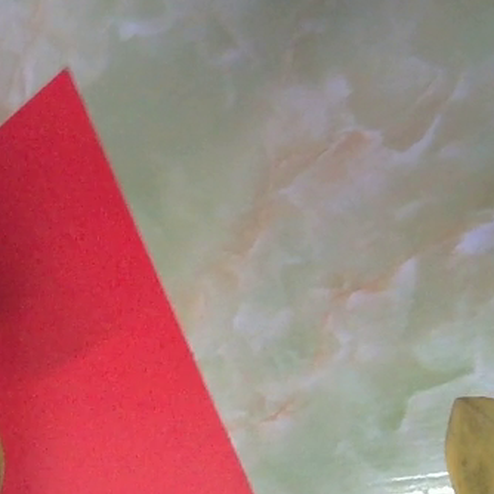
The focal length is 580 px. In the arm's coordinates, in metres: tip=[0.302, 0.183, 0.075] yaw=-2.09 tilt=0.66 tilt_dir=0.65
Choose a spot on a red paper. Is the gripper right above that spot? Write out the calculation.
Red paper: pixel (18, 298)
Where the gripper would land: (368, 310)
Offset right in the picture ≈ -0.139 m
Offset up in the picture ≈ -0.022 m (as if seen from straight overhead; perspective puts the point's pixel above the landing spot)
Picture right, in the arm's axes = (cos(yaw), sin(yaw)) = (cos(-2.09), sin(-2.09)) = (-0.496, -0.868)
Picture up, in the arm's axes = (-sin(yaw), cos(yaw)) = (0.868, -0.496)
Move = offset right × picture right + offset up × picture up = -0.139 × (-0.496, -0.868) + (-0.022) × (0.868, -0.496) = (0.050, 0.132) m
Goal = tip + move = (0.302, 0.183) + (0.050, 0.132) = (0.352, 0.315) m
Distance to move = √(0.050² + 0.132²) = 0.141 m
Lined up (within 0.02 m)? 0.141 ≥ 0.02, so no
